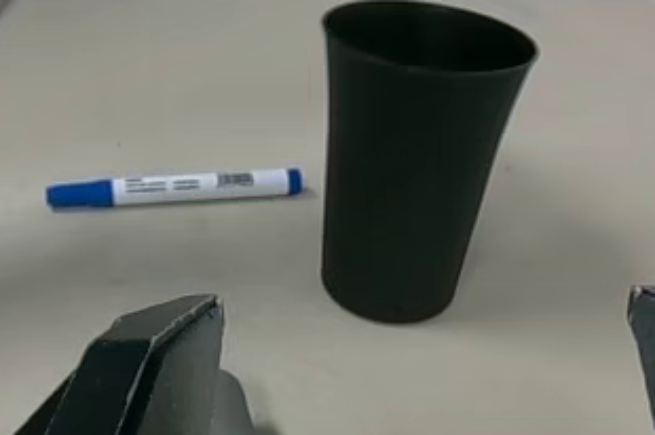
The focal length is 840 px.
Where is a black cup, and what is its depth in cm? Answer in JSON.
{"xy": [394, 176], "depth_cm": 30.7}
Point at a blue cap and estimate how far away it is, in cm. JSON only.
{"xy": [83, 193], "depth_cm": 39.2}
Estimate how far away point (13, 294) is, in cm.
33.4
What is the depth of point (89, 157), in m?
0.443
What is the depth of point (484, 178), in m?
0.323
